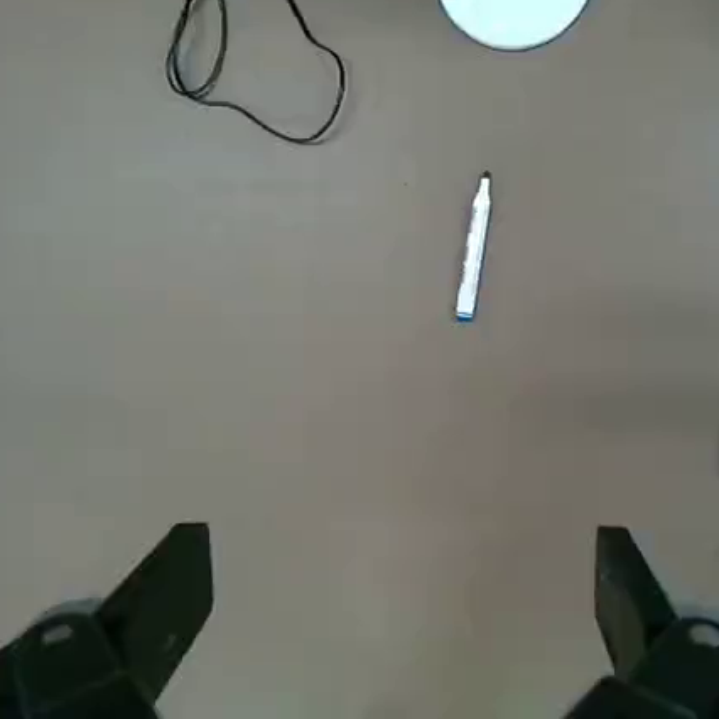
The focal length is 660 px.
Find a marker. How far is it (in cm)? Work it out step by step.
Position in the image: (481, 203)
Opposite edges: (463, 321), (487, 173)
Size in the image = √((487 − 463)² + (321 − 173)²) = 150 px
Real size ≈ 13.6 cm
Depth = focal length × real size / size in the image = 660 × 13.6 / 150 = 59.8 cm
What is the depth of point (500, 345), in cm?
61.4
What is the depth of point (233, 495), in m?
0.644
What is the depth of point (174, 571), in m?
0.122
